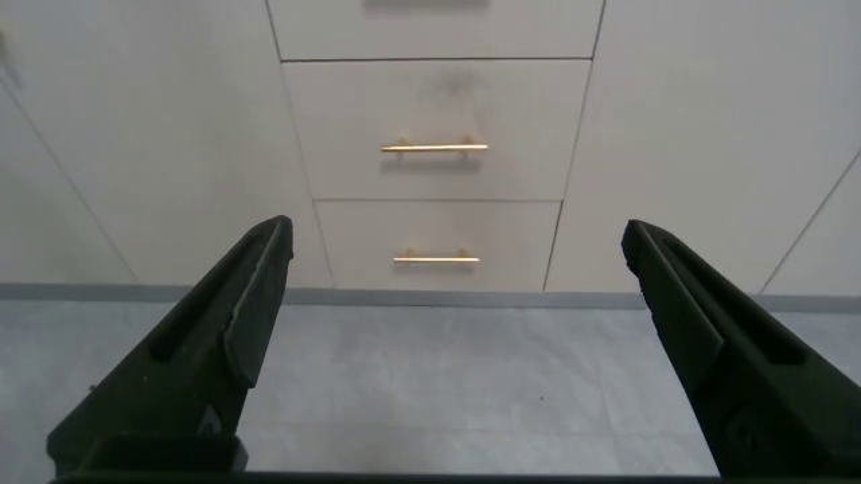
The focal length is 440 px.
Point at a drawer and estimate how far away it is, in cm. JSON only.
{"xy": [498, 233], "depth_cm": 71.3}
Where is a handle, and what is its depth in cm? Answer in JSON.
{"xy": [405, 260], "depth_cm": 74.4}
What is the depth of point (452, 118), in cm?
58.9
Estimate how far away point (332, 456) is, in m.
0.707
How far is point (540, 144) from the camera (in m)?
0.606
